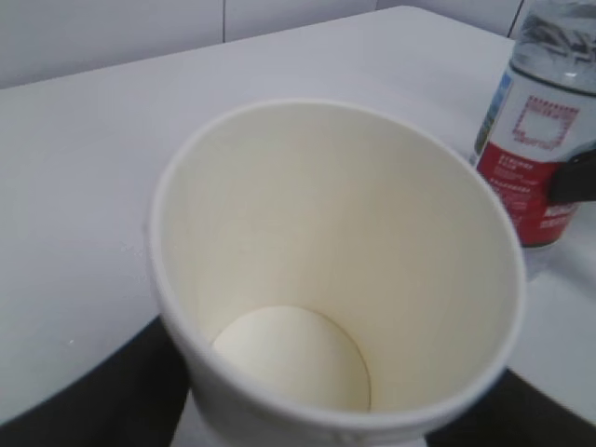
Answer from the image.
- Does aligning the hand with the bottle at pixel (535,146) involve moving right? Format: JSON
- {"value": true}
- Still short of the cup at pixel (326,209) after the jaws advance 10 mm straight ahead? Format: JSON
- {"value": true}
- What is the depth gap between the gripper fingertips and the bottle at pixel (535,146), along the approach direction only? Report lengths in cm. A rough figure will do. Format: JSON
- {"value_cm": 10}
